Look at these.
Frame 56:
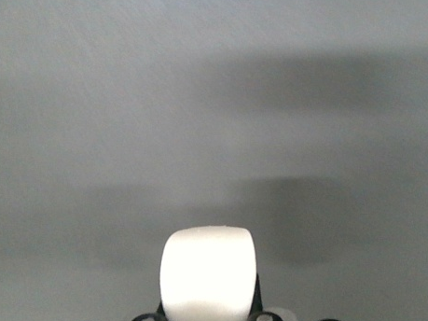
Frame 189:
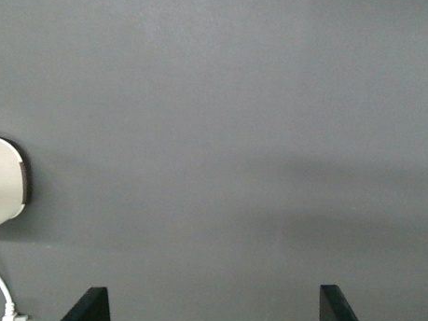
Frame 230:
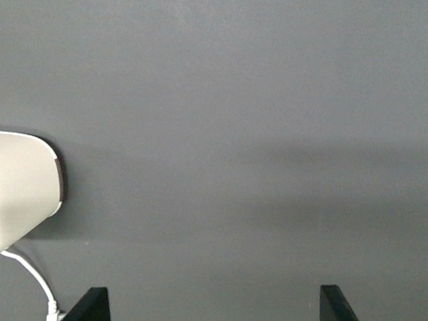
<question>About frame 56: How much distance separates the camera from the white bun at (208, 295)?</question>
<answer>Roughly 12.3 cm.</answer>
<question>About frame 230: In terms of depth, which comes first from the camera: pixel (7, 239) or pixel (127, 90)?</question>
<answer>That would be pixel (7, 239).</answer>
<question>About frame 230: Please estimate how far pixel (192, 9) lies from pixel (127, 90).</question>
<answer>Around 14.5 cm, point to point.</answer>
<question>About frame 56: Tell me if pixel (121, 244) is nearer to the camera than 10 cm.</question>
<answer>no</answer>
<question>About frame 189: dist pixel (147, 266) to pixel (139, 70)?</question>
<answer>Close to 31.4 cm.</answer>
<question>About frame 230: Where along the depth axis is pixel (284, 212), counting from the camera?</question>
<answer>Its depth is about 55.5 cm.</answer>
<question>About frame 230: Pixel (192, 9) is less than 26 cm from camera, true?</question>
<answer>no</answer>
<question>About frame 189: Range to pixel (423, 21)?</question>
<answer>Maybe 46.9 cm.</answer>
